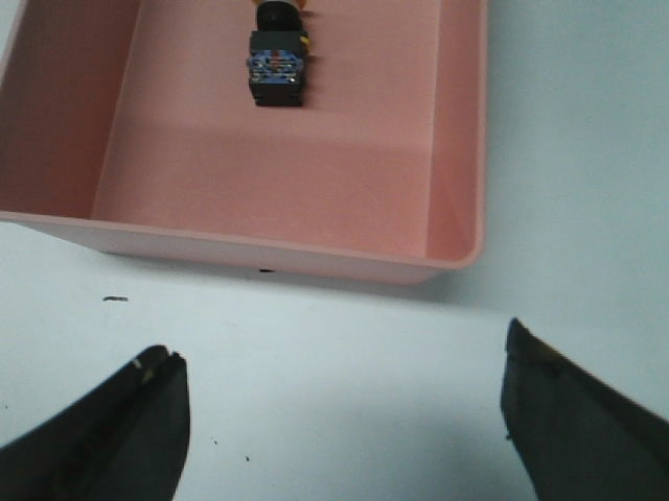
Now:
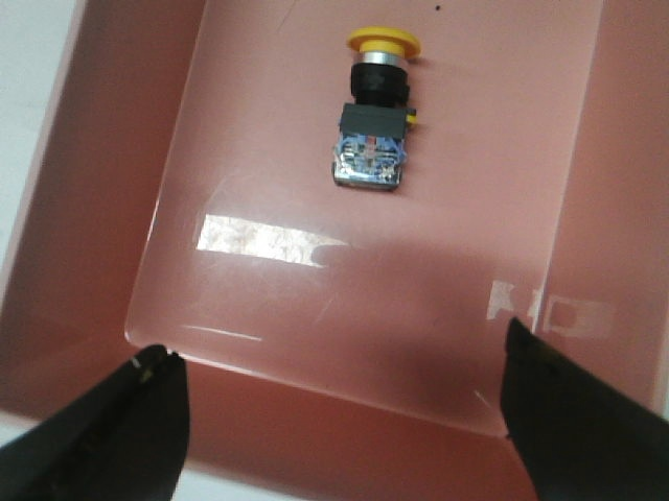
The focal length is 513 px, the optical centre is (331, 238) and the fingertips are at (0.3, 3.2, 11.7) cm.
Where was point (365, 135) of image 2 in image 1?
[269, 50]
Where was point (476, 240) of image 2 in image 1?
[373, 134]
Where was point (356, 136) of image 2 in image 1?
[263, 52]
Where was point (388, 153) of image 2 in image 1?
[289, 62]
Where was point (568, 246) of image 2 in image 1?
[443, 133]
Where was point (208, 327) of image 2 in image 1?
[159, 224]
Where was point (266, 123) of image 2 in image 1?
[196, 68]
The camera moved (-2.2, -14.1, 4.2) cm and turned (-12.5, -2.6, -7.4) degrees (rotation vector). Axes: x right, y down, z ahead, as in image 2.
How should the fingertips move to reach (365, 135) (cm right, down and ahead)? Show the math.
In image 1: (269, 50)
Lens distortion: small
Without the rotation = (269, 50) rotated by (12.5, 2.6, 7.4) degrees = (322, -95)
Disparity in y = -95 - 135 = -230 px
Pixels from centre = -95 - 238 = -333 px
Depth = (focal length × move down - pixels from centre × move ahead) / disparity = (513 × (-14.1) - (-333) × 4.2) / (-230) = (-7233.3 - (-1398.6)) / (-230) = -5834.7 / (-230) = 25.4 cm
Right of the camera = (x - centre x) × depth / focal length = (365 - 331) × 25.4 / 513 = 1.7 cm
Down from the camera = (y - centre y) × depth / focal length = (135 - 238) × 25.4 / 513 = -5.1 cm
Offset = (right, down, depth) - fingertips = (1.7, -5.1, 25.4) - (0.3, 3.2, 11.7) = (1.4, -8.3, 13.7) cm
Is that point where the fingertips would close? no
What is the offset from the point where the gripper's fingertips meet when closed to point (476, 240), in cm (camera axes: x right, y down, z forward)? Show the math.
In image 1: (373, 134)
Lens distortion: small
Without the rotation = (373, 134) rotated by (12.5, 2.6, 7.4) degrees = (422, 18)
Disparity in y = 18 - 240 = -222 px
Pixels from centre = 18 - 238 = -220 px
Depth = (focal length × move down - pixels from centre × move ahead) / disparity = (513 × (-14.1) - (-220) × 4.2) / (-222) = (-7233.3 - (-924)) / (-222) = -6309.3 / (-222) = 28.4 cm
Right of the camera = (x - centre x) × depth / focal length = (476 - 331) × 28.4 / 513 = 8.0 cm
Down from the camera = (y - centre y) × depth / focal length = (240 - 238) × 28.4 / 513 = 0.1 cm
Offset = (right, down, depth) - fingertips = (8.0, 0.1, 28.4) - (0.3, 3.2, 11.7) = (7.7, -3.1, 16.7) cm
Is that point where the fingertips would close? no
